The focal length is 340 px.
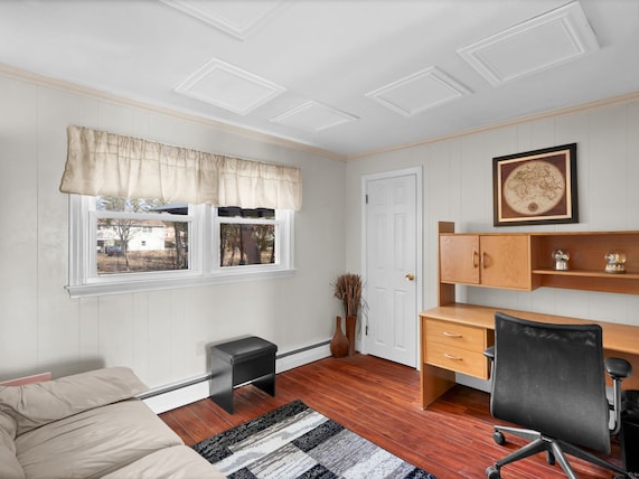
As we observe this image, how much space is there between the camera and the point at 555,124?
2675 millimetres

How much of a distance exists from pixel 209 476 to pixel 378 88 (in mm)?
2391

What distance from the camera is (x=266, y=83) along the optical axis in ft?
7.48

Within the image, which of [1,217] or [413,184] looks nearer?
[1,217]

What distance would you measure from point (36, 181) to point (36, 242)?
0.39m

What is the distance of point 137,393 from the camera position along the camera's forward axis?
2107 mm

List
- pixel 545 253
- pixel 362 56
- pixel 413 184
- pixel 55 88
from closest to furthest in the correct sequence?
1. pixel 362 56
2. pixel 55 88
3. pixel 545 253
4. pixel 413 184

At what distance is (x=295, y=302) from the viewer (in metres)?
3.71

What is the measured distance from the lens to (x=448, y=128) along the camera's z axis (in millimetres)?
3104

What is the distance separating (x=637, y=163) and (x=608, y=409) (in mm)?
1761

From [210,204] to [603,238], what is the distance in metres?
3.15

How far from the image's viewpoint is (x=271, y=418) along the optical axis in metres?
2.63

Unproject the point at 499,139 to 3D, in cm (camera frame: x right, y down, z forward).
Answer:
(163, -90, 298)

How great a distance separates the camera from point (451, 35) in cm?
171

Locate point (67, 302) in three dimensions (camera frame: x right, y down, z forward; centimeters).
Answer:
(-171, 43, 234)

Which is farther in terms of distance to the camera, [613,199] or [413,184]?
[413,184]

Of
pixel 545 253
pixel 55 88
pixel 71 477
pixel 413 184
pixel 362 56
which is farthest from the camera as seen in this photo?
pixel 413 184

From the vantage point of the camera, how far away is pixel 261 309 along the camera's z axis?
340 centimetres

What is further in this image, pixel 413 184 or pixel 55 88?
pixel 413 184

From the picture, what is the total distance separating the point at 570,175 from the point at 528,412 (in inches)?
73.0

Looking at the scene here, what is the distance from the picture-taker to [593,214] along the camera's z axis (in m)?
2.51

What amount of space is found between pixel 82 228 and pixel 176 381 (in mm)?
1403

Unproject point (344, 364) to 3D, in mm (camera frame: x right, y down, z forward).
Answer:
(280, 1401, 3759)
